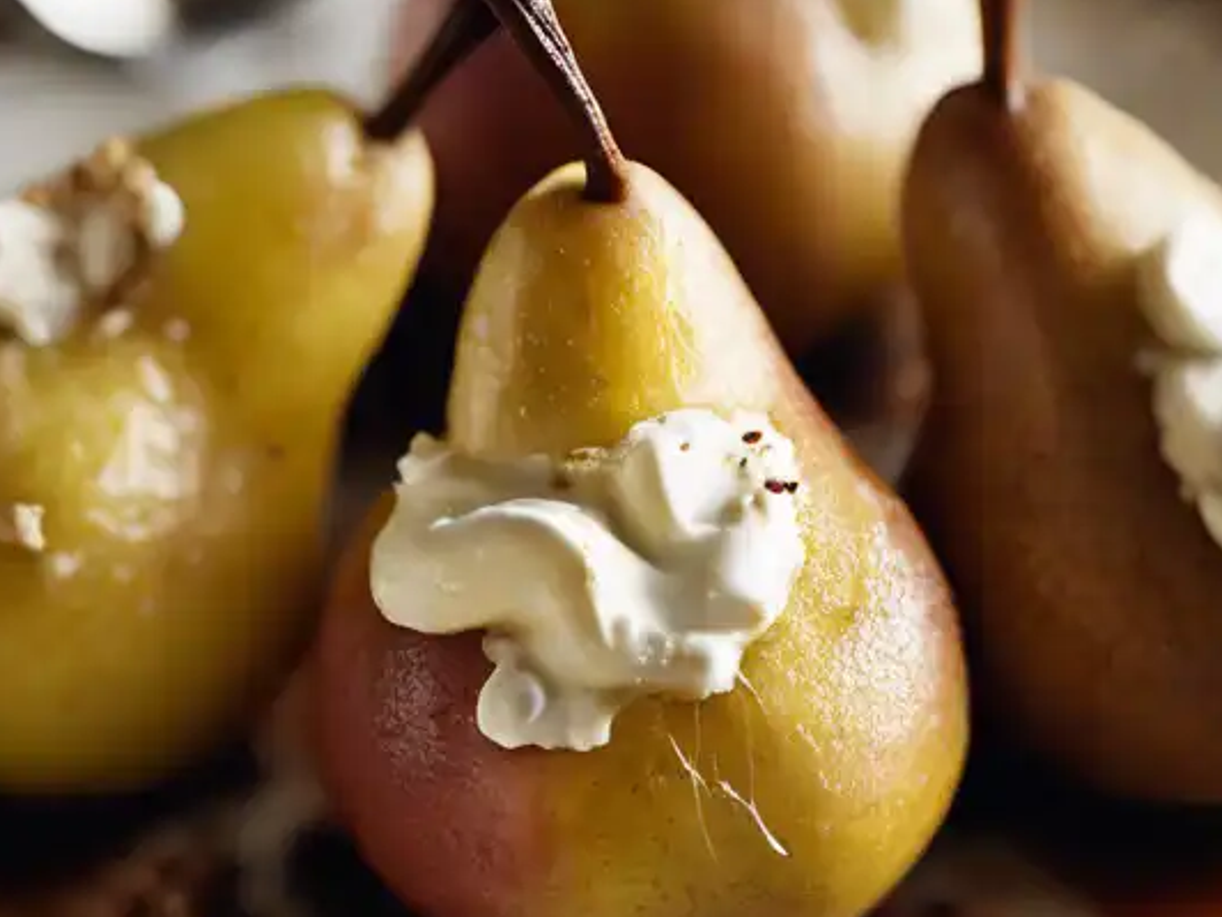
[request] Give me a length estimate for the whipped cream topping seen at (x=598, y=566).
A. 3.4 in
B. 1.8 in
[reply] B
[request] What distance is the whipped cream topping seen at (x=598, y=566) from the camera at?
A. 18.3 in
B. 9.2 in
[reply] A
